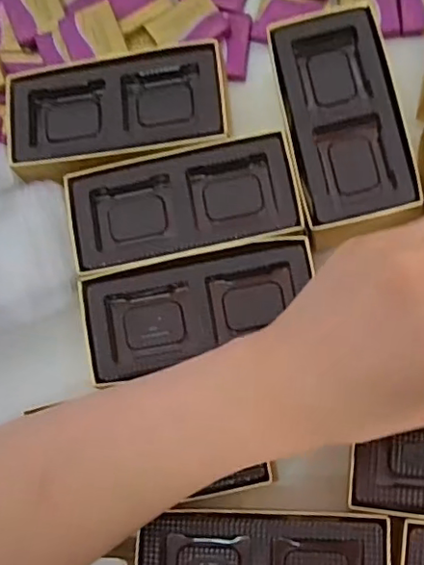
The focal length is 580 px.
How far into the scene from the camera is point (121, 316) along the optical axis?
0.296 m

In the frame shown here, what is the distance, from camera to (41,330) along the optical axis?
307 mm

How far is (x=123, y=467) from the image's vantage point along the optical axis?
8.83 inches

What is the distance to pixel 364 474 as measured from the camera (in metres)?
0.244

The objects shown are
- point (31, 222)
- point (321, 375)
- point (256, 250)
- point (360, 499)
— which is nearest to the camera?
point (321, 375)

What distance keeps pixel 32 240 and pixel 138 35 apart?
5.39 inches

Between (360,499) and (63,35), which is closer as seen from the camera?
(360,499)

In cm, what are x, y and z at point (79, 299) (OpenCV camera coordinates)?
(-6.3, 1.0, 29.5)

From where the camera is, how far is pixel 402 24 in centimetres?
34.1

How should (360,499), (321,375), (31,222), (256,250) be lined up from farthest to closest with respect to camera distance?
1. (31,222)
2. (256,250)
3. (360,499)
4. (321,375)

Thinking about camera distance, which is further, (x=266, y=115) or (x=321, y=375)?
(x=266, y=115)

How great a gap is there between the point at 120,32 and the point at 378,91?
151 mm

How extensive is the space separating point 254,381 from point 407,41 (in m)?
0.224

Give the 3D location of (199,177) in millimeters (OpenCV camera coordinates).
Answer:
(-4, -51, 310)

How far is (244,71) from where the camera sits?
1.162ft

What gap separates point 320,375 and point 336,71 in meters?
0.180

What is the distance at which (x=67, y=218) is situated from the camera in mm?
315

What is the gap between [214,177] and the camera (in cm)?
31.0

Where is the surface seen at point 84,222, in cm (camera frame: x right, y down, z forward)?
(-6.2, -2.7, 31.3)

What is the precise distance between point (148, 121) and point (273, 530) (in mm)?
218

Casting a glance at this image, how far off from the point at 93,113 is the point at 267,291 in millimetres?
136

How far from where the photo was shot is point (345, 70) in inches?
12.55

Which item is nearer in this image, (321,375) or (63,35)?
(321,375)
